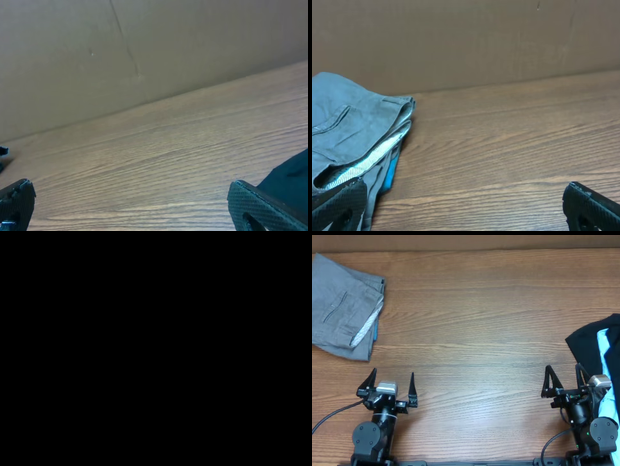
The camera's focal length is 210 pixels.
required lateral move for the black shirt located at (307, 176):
Right.
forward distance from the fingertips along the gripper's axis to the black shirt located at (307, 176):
12.9cm.
